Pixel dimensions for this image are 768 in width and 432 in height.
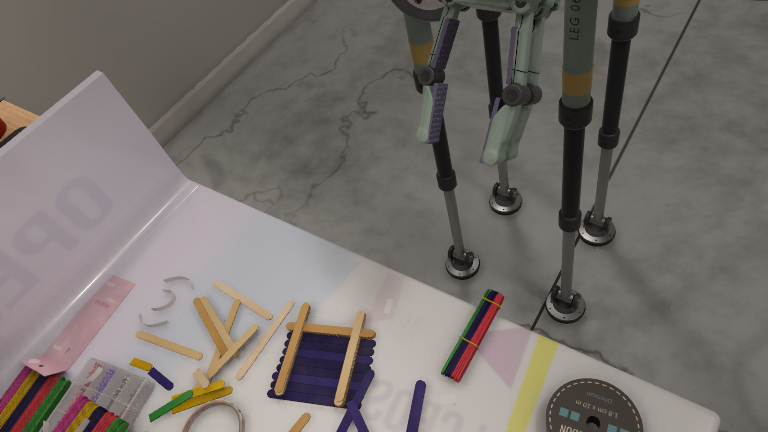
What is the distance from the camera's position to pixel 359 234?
1670 mm

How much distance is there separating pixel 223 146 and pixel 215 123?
0.166 meters

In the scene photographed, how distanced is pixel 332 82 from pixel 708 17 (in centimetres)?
142.0

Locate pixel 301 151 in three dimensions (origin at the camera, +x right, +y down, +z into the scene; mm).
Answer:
(-308, -240, 1975)

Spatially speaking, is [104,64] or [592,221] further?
[104,64]

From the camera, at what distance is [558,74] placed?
1.906 meters

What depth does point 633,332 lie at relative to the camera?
1.287 meters

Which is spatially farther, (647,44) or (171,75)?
(171,75)

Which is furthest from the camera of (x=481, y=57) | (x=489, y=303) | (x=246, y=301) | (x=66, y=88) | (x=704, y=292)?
(x=481, y=57)

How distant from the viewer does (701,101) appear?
1.677m

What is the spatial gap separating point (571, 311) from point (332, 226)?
77.4 centimetres

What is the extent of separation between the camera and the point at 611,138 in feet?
3.821

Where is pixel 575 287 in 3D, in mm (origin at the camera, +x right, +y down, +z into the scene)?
(504, 188, 1393)

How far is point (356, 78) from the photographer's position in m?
2.171

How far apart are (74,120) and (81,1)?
1.382m

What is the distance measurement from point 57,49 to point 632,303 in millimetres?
1922

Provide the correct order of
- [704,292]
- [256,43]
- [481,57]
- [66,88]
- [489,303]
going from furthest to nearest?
[256,43] > [481,57] > [66,88] > [704,292] > [489,303]

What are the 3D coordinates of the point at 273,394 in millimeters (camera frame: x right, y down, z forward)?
(-125, 202, 600)

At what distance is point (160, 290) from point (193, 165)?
1.437 m

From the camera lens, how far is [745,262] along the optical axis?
4.360 ft

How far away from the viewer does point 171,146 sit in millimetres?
2181

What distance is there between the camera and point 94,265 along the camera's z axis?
0.768 m

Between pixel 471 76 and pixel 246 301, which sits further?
pixel 471 76
